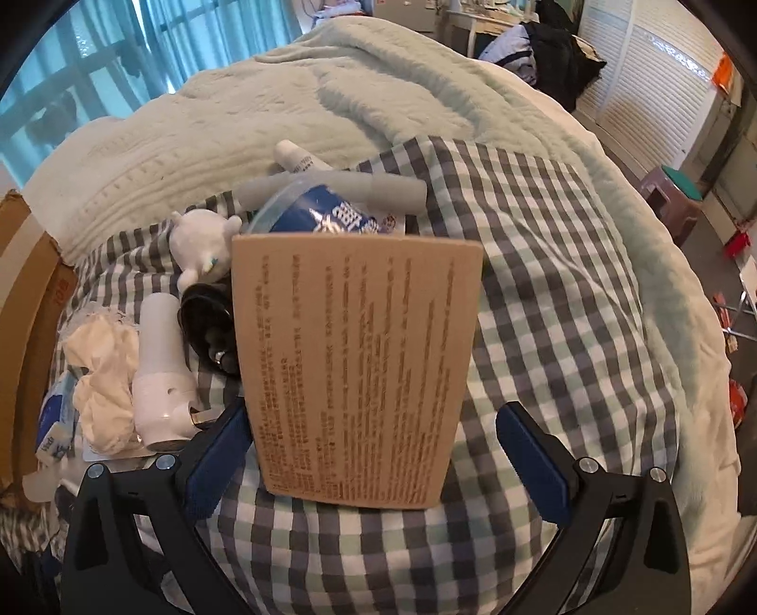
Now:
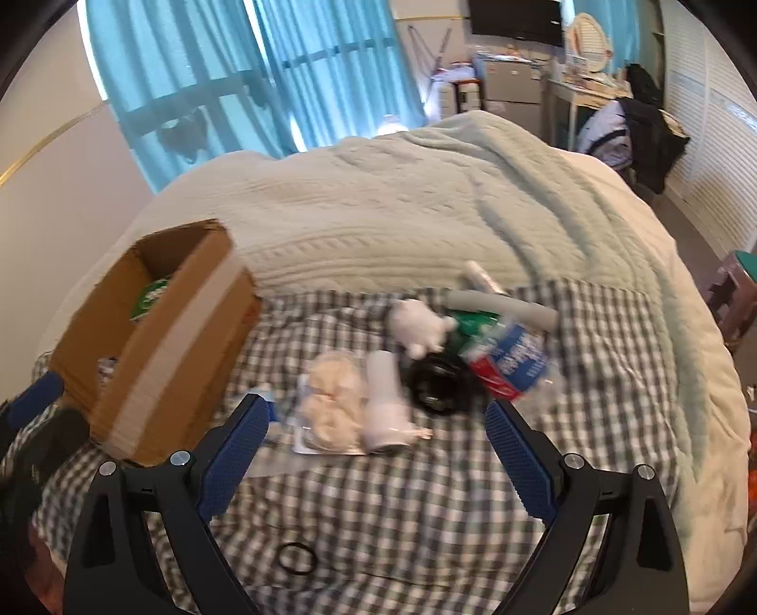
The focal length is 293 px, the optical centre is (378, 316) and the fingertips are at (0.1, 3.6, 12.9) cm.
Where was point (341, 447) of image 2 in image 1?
[119, 449]
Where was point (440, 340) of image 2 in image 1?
[219, 255]
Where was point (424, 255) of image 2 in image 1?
[225, 153]
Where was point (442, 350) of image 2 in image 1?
[225, 270]
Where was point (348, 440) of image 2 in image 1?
[117, 438]
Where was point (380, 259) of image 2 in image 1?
[174, 175]
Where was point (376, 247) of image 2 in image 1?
[172, 162]
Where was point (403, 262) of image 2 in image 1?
[199, 170]
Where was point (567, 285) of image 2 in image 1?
[438, 142]
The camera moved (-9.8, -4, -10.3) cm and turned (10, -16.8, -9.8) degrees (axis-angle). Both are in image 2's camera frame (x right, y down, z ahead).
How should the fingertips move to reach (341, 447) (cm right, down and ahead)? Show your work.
In image 1: (119, 449)
Lens distortion: too large to triangulate
Estimated depth ≈ 23.3 cm
Right of the camera ≈ -3.2 cm
Down from the camera ≈ 11.3 cm
Offset = (right, down, depth) - fingertips = (-3.2, 11.3, 23.3) - (0.1, 3.6, 12.9) = (-3.3, 7.7, 10.4) cm
Between the fingers? no
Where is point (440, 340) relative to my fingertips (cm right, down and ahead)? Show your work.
In image 1: (219, 255)
Lens distortion: too large to triangulate
Estimated depth ≈ 27.2 cm
Right of the camera ≈ 5.9 cm
Down from the camera ≈ 2.3 cm
Offset = (right, down, depth) - fingertips = (5.9, 2.3, 27.2) - (0.1, 3.6, 12.9) = (5.8, -1.3, 14.3) cm
Between the fingers? no
